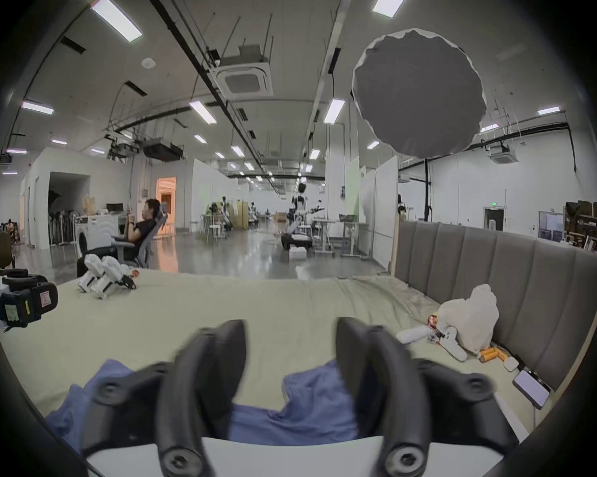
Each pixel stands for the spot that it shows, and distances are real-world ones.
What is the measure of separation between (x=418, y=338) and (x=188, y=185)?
24.115 feet

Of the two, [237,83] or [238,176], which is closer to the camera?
[237,83]

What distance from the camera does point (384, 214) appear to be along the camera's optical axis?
2.803 metres

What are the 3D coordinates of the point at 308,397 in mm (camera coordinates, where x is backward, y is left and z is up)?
(-280, -23, -320)

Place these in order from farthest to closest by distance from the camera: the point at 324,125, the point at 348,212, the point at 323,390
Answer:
the point at 324,125
the point at 348,212
the point at 323,390

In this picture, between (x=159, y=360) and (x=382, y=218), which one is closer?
(x=159, y=360)

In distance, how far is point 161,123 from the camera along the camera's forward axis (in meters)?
4.731

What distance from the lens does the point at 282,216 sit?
22.657 ft

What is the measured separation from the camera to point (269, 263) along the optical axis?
309.3 centimetres

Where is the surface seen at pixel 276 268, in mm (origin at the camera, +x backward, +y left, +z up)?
(-2848, 350, -465)

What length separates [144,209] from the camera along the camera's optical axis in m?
1.491

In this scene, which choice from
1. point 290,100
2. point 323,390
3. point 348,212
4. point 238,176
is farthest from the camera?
point 238,176

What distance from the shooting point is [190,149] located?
19.826 ft

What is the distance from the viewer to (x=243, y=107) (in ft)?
17.153

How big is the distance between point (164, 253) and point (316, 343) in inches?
166.97

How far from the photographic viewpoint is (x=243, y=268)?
278.0 centimetres

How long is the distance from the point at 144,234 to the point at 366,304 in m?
1.896

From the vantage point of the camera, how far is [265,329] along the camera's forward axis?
0.528 m

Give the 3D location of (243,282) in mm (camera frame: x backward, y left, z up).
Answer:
(-915, 287, -227)

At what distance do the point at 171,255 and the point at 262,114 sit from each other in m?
5.577

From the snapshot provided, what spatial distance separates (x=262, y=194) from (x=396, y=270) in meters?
6.771

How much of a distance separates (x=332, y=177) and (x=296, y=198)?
2.277 metres

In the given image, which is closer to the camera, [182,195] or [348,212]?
[348,212]
